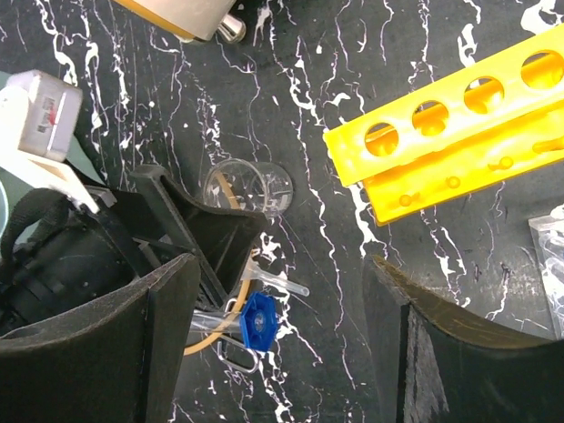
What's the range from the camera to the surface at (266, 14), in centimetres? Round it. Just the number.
37

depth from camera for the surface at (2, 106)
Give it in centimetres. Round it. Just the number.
19

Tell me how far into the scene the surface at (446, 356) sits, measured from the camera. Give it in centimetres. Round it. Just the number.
7

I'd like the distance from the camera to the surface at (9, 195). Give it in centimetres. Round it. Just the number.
33

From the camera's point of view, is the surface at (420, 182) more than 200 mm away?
Yes

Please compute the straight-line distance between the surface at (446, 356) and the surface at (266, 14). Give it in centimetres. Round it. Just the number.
37

